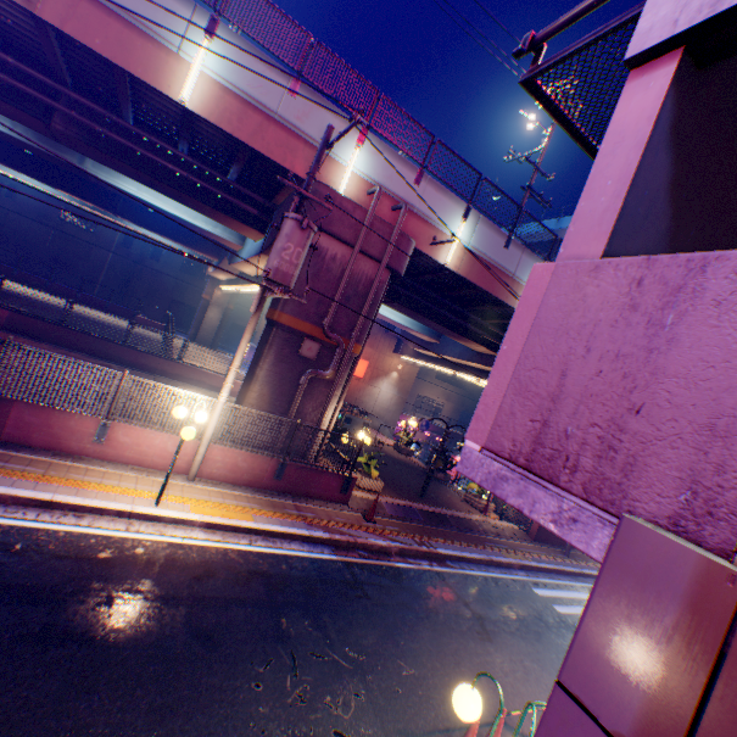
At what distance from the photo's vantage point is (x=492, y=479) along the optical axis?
6.39ft

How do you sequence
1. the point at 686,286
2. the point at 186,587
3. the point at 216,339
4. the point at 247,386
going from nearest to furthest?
the point at 686,286, the point at 186,587, the point at 247,386, the point at 216,339

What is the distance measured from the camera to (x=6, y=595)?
533cm

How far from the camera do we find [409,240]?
13606 mm

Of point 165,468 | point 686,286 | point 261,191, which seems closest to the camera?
point 686,286

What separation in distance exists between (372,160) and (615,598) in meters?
14.4

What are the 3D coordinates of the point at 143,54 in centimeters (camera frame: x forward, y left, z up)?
(1000, 590, 823)

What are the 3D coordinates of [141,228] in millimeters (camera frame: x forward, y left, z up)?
(29058, 17127, 10617)

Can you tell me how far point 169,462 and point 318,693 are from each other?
6.62 m

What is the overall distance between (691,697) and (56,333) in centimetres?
2191

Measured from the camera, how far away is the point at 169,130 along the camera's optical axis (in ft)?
42.9

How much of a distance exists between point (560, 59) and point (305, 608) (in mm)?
8696

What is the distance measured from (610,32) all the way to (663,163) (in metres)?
1.45

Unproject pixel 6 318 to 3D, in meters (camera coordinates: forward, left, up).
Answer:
(16.26, 15.30, 2.13)

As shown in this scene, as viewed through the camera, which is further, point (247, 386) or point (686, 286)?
point (247, 386)

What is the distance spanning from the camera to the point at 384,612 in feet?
27.5

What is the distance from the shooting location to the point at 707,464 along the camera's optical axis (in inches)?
50.4

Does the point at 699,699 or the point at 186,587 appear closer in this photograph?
the point at 699,699

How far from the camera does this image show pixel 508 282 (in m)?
17.1

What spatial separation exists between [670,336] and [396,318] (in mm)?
23845

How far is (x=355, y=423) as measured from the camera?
25.0 m

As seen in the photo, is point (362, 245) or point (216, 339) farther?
point (216, 339)

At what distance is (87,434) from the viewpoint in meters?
9.17
